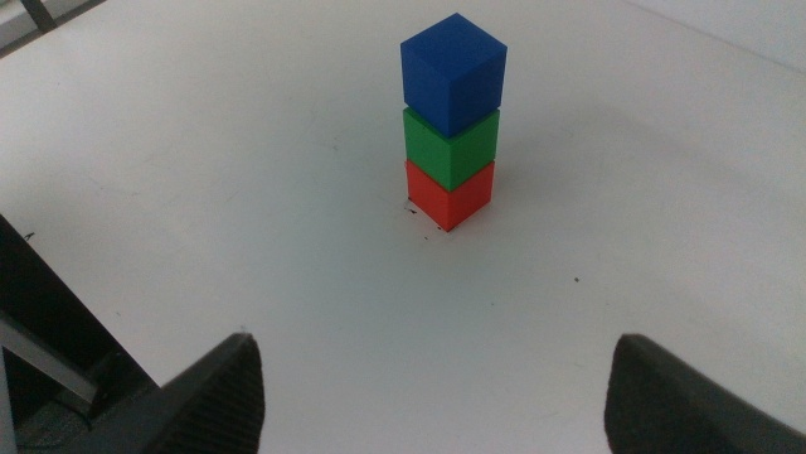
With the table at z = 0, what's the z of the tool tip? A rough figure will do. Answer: Approximately 11 in
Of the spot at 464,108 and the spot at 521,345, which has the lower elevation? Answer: The spot at 521,345
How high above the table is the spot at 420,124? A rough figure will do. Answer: Approximately 4 in
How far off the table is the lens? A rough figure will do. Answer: Approximately 15 in
